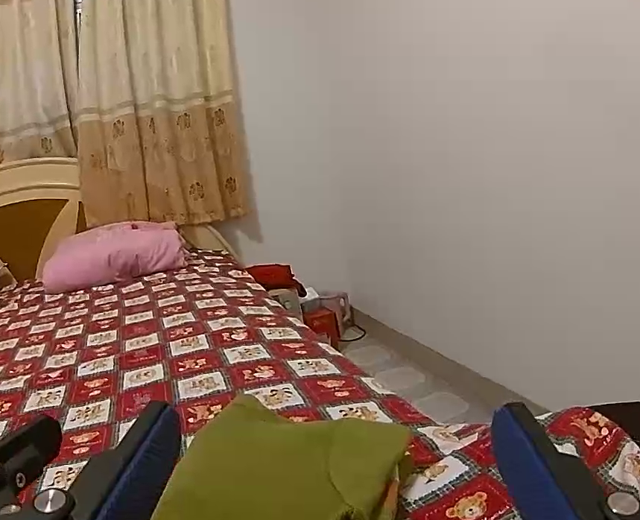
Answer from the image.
Estimate the camera's range to the spot at pixel [384, 260].
(a) 7.55 m
(b) 4.86 m
(c) 3.13 m
(d) 2.01 m
d
Estimate the camera's range to the spot at pixel [129, 262].
(a) 3.26 m
(b) 1.51 m
b
Estimate the camera's range to the spot at pixel [270, 264].
(a) 1.60 m
(b) 2.27 m
b
Estimate the camera's range to the spot at pixel [279, 205].
(a) 4.67 m
(b) 1.09 m
(c) 2.25 m
(d) 9.68 m
c
Estimate the camera's range to the spot at pixel [325, 24].
(a) 3.51 m
(b) 2.05 m
b
Estimate the camera's range to the spot at pixel [92, 153].
(a) 1.82 m
(b) 11.37 m
(c) 6.17 m
(d) 3.35 m
a
Tell me how far into the scene the spot at pixel [284, 108] sits, measured from the camera.
(a) 14.39 m
(b) 4.11 m
(c) 2.20 m
(d) 7.69 m
c
